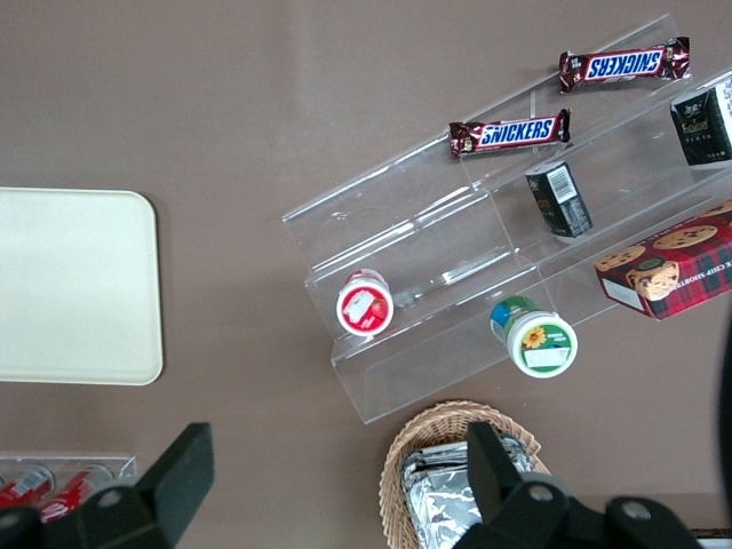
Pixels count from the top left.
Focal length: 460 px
Is the point at column 384, row 113 more distant from the camera than 25 cm?
(1) No
(2) Yes
Answer: (2)
How far away from the viewer does the point at column 490, row 342 sit?
(1) 87.3 cm
(2) 51.1 cm
Answer: (2)
For this image, determine the depth of the point at column 386, row 208.
(1) 56.1 cm
(2) 33.0 cm
Answer: (1)
